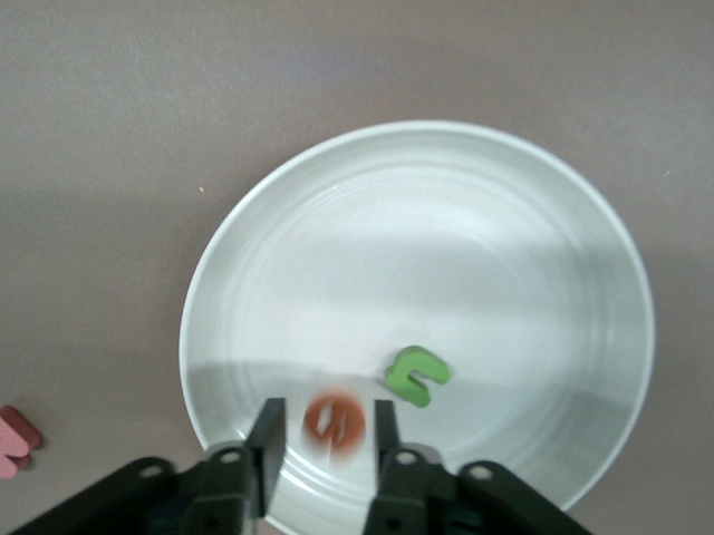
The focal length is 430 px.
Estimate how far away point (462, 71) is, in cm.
18.1
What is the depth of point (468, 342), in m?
0.199
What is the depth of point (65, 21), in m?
0.175
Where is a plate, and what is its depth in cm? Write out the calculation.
Pixel: (445, 235)
Endpoints: (179, 352), (650, 296)
Size in the image = √((650 − 179)² + (352 − 296)²) = 474 px
Actual size ≈ 19.4 cm
Depth = focal length × actual size ÷ size in the image = 430 × 19.4 ÷ 474 = 17.6 cm
